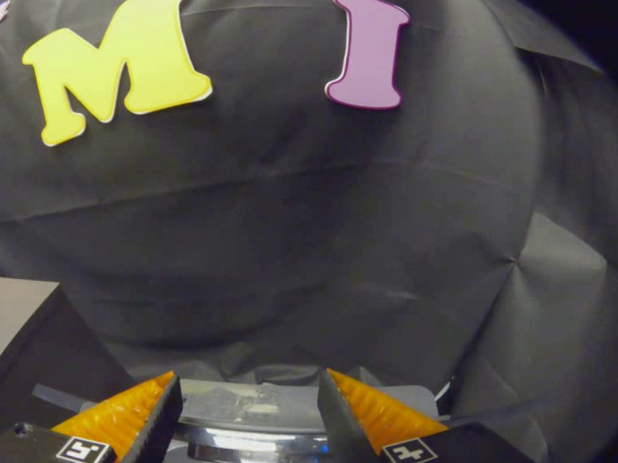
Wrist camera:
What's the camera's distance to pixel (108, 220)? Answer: Roughly 18.0 inches.
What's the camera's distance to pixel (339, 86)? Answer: Roughly 15.6 inches.
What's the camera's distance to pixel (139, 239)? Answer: Roughly 19.4 inches.
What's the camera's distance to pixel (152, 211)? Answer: Roughly 18.4 inches.
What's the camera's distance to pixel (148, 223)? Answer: Roughly 18.9 inches.
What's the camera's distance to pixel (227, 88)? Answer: Roughly 14.7 inches.
